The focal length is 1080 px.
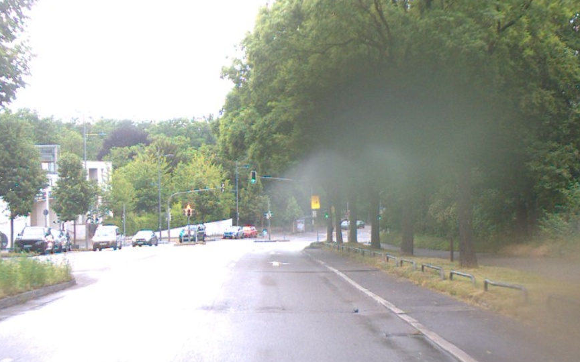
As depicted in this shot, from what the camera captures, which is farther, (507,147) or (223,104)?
(223,104)

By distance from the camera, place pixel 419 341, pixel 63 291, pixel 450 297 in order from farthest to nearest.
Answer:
1. pixel 63 291
2. pixel 450 297
3. pixel 419 341

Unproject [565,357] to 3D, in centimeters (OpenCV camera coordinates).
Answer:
(292, 178, 1144)

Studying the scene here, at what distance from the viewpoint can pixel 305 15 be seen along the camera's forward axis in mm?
27650

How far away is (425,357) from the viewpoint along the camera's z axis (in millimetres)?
12169

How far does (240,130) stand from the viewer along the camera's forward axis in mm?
44979

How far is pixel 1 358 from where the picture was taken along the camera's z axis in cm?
1187

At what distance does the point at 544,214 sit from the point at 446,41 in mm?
16758

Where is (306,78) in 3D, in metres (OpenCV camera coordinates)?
(0.54, -3.26, 36.11)

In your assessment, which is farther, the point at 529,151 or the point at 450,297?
the point at 529,151

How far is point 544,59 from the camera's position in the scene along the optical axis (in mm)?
39801

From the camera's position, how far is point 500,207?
47092 millimetres

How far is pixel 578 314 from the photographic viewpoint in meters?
13.7

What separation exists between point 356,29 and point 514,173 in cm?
1637

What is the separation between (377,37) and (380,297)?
7699 millimetres

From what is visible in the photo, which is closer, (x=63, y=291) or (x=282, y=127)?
(x=63, y=291)

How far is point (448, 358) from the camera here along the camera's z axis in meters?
12.0

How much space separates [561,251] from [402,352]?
24.1m

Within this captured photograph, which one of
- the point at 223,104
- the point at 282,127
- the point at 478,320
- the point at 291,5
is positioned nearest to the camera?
the point at 478,320

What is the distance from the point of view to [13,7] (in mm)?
19944

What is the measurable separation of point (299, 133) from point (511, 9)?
1182 cm

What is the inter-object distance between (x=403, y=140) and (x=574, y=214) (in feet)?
21.0

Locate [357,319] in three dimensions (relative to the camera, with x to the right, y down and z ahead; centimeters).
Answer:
(105, 206, 1688)
